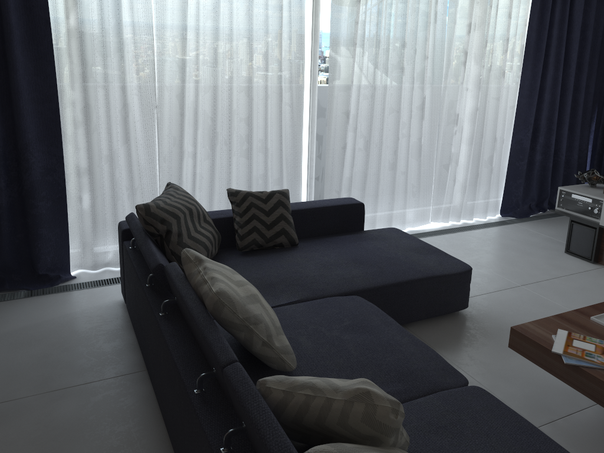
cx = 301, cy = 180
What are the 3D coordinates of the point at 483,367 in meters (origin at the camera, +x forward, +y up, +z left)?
(2.58, -0.93, -0.90)

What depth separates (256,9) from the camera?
372cm

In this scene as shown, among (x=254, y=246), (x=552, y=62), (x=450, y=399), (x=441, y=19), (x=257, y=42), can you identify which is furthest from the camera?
(x=552, y=62)

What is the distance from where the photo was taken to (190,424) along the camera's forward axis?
1.61 metres

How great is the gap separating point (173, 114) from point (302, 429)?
8.58 ft

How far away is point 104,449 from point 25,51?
89.4 inches

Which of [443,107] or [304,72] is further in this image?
[443,107]

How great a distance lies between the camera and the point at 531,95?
16.2ft

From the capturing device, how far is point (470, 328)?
296 centimetres

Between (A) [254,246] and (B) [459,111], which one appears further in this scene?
(B) [459,111]

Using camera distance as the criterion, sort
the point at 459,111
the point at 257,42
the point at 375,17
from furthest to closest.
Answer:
the point at 459,111
the point at 375,17
the point at 257,42

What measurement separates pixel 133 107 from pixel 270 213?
1.20 meters

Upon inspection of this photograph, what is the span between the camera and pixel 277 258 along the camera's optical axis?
9.89 ft

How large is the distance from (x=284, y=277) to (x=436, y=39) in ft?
8.65

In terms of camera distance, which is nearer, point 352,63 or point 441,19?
point 352,63

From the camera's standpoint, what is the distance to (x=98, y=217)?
11.5ft

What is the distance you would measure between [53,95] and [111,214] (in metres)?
0.86

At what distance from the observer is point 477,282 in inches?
141

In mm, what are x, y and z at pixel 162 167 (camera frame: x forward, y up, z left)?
(3633, 85, 973)

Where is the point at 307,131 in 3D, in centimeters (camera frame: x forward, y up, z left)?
(418, 39, -4)

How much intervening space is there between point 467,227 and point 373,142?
4.19ft

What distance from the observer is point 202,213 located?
293 centimetres

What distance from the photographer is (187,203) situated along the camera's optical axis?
2841 millimetres
